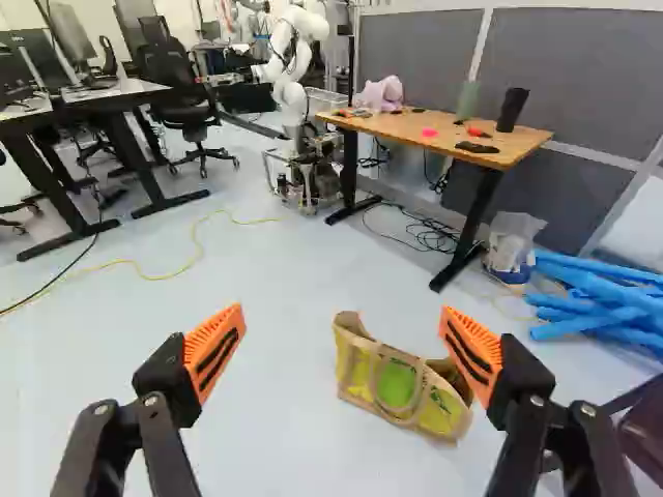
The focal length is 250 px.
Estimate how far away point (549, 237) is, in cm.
136.1
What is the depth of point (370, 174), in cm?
201.3
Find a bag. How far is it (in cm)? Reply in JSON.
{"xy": [363, 377], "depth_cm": 86.3}
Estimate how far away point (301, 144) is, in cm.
154.3
